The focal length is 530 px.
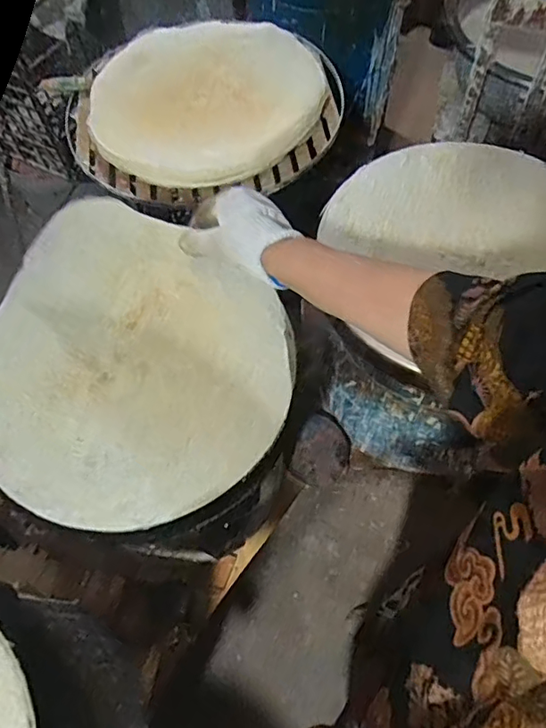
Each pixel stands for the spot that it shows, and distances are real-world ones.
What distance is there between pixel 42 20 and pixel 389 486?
114.4cm

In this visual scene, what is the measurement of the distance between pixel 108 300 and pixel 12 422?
6.49 inches

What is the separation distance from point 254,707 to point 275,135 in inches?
40.14

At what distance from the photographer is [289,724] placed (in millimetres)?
1021

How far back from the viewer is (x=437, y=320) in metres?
0.405

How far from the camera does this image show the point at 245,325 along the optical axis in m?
0.565

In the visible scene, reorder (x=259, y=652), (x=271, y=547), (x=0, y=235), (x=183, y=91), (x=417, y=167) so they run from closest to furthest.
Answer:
(x=417, y=167) < (x=183, y=91) < (x=259, y=652) < (x=271, y=547) < (x=0, y=235)

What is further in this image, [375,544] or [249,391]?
[375,544]

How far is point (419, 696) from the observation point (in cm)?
28.4

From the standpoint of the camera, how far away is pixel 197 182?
718 millimetres

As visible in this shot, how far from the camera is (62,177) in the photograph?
3.610 feet

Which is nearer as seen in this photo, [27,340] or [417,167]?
[27,340]

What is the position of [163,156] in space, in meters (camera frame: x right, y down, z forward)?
(-0.151, -0.286, 0.727)

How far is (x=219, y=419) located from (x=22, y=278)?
27.7 centimetres

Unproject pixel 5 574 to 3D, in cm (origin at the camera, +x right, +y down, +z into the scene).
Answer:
(-41.4, 32.7, 81.8)

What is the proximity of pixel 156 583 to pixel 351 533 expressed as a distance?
1.793 feet

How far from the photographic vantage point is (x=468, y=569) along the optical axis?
0.945 feet

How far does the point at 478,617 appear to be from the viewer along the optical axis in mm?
271

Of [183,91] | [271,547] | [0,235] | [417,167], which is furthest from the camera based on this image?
[0,235]

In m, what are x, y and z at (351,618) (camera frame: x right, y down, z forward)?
(0.172, 0.562, 1.164)

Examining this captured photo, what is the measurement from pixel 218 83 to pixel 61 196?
1.832 feet

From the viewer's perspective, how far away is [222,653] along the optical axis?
1.071m

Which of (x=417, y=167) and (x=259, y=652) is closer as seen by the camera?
(x=417, y=167)
